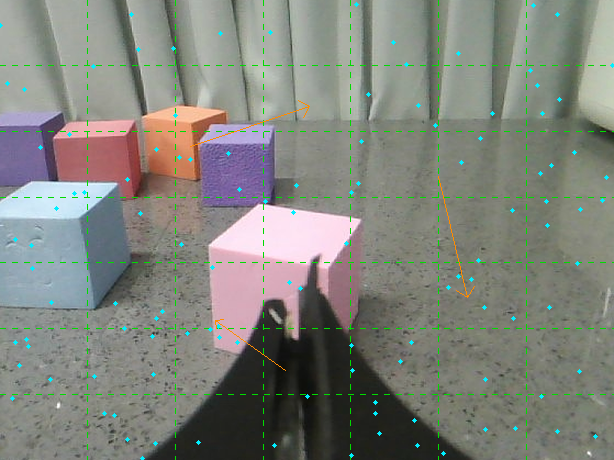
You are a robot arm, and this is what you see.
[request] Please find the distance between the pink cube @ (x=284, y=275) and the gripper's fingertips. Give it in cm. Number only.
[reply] 13.4
